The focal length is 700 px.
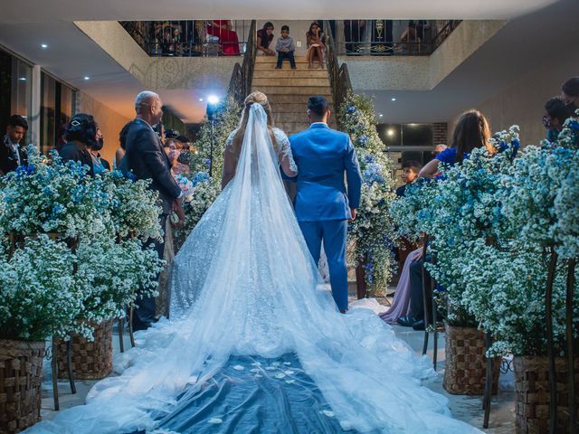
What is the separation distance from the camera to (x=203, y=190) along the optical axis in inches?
261

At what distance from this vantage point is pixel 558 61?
34.8ft

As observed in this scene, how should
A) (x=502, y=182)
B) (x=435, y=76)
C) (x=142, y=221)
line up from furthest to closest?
(x=435, y=76) > (x=142, y=221) > (x=502, y=182)

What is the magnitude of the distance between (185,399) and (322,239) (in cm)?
247

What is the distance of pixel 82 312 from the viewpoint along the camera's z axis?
342cm

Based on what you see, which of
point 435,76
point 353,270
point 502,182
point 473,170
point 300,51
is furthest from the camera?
point 300,51

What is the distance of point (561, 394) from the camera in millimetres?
2656

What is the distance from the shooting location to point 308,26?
1881 cm

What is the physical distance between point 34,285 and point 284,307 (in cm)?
187

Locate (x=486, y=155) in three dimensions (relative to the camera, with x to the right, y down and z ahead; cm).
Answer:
(97, -31, 344)

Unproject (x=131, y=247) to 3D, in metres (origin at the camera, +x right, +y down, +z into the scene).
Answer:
(-0.88, 0.17, 3.89)

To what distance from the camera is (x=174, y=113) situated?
17531 mm

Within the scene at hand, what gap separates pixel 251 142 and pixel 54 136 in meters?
8.05

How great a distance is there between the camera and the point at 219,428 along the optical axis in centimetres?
285

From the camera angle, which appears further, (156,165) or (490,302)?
(156,165)

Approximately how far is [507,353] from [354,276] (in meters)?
4.71

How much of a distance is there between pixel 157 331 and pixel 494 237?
2340 mm

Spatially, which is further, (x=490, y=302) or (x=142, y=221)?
(x=142, y=221)

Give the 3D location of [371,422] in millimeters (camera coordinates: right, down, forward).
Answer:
(337, 847, 2867)

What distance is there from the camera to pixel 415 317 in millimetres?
5387

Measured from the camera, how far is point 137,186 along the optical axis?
4.38 meters

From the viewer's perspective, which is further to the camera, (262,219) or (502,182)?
(262,219)

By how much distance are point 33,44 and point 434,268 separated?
8.52m
